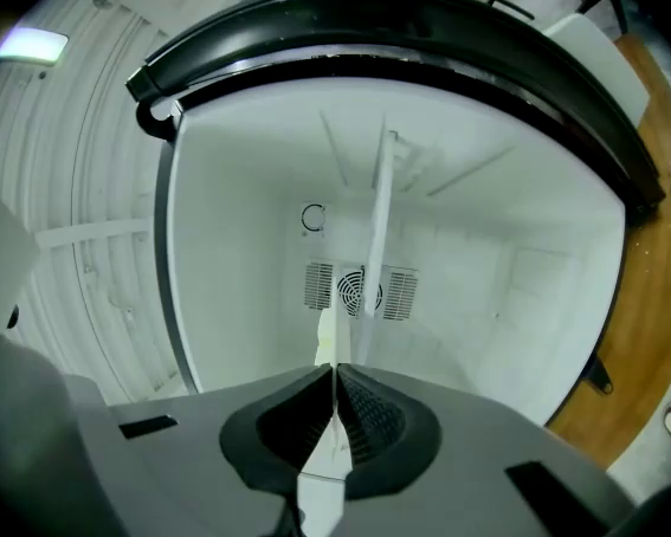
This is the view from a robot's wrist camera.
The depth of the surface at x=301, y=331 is 20.2 inches.
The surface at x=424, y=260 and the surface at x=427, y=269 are 1.0 inches apart.
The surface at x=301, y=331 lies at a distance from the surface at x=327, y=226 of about 12.5 inches.
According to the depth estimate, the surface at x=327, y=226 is 18.1 inches from the camera.
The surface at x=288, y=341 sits 20.5 inches from the camera.
